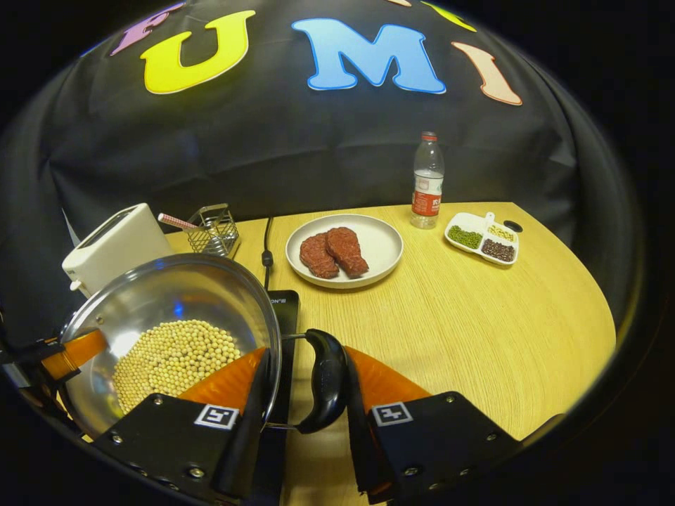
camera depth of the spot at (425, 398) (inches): 2.7
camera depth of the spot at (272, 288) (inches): 13.7
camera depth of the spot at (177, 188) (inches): 17.2
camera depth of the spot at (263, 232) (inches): 19.2
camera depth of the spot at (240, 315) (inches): 7.6
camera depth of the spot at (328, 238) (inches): 15.5
